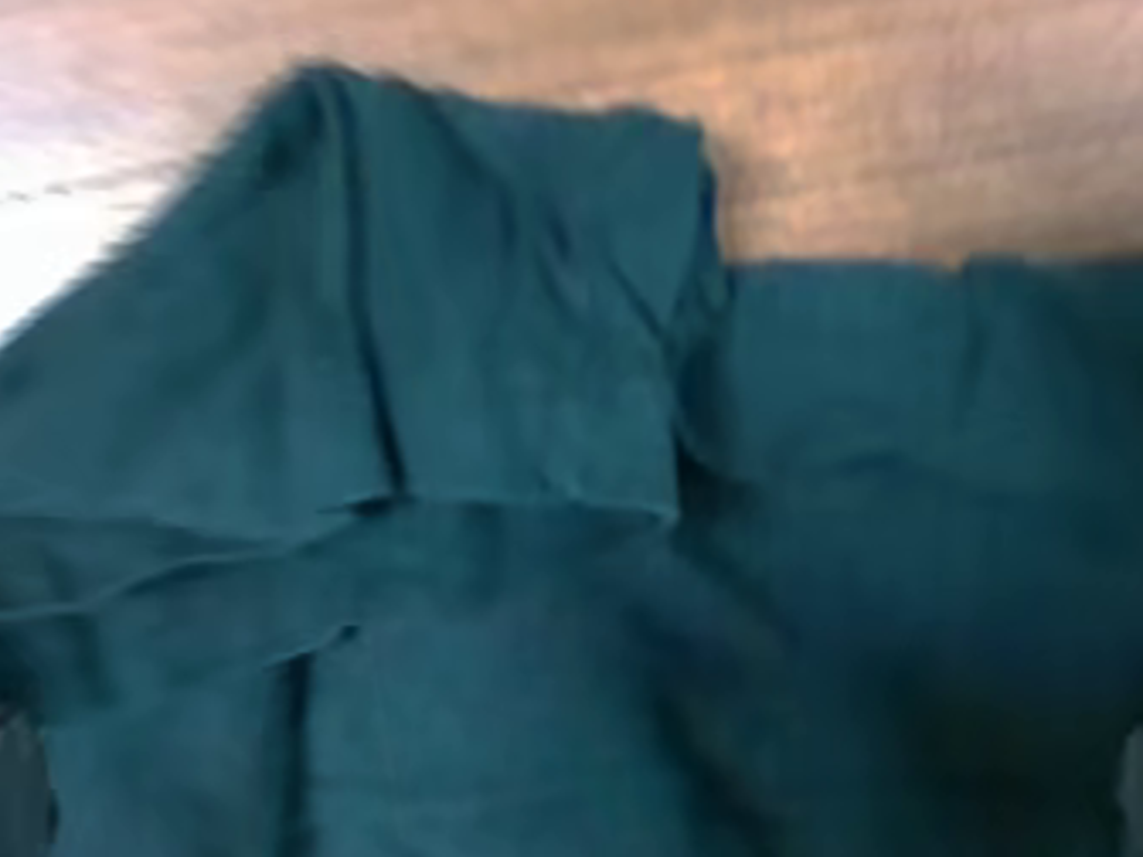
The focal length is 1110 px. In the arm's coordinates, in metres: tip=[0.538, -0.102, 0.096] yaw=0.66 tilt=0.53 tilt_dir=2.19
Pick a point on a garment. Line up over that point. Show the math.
Garment: pixel (583, 593)
Spot straight below the gripper: (569, 600)
Error right in the image: about 0.003 m
Error up in the image: about 0.001 m
Image right, in the arm's axes = (cos(yaw), sin(yaw)) = (cos(0.66), sin(0.66)) = (0.790, 0.613)
Image up, in the arm's axes = (-sin(yaw), cos(yaw)) = (-0.613, 0.790)
Move = error right * image right + error up * image up = 0.003 * (0.790, 0.613) + 0.001 * (-0.613, 0.790) = (0.002, 0.003) m
Goal = tip + move = (0.538, -0.102) + (0.002, 0.003) = (0.540, -0.099) m
Length of the move = sqrt(0.002^2 + 0.003^2) = 0.004 m
Lined up to begin with (within 0.02 m)? 0.004 < 0.02, so yes
